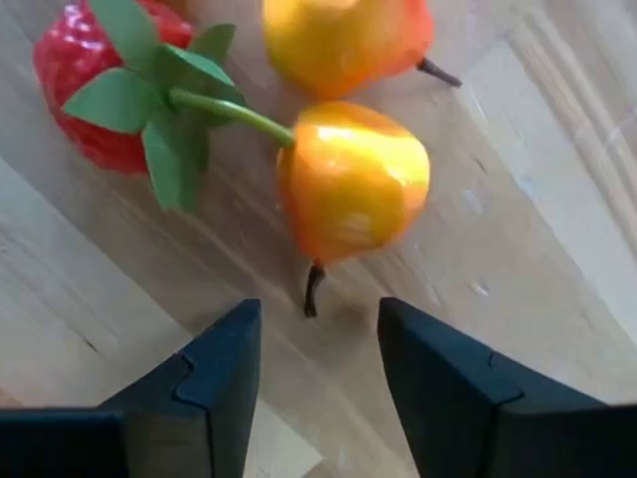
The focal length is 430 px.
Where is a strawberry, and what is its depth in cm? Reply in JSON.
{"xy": [106, 80], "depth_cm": 6.5}
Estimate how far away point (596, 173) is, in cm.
11.2
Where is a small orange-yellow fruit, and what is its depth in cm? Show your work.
Pixel: (353, 175)
Opposite edges: (287, 215), (429, 183)
Apparent size = √((429 - 287)² + (215 - 183)²) = 146 px
Real size ≈ 2.9 cm
Depth = focal length × real size / apparent size = 430 × 2.9 / 146 = 8.5 cm
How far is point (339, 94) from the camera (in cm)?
8.5
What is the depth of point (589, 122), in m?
0.109
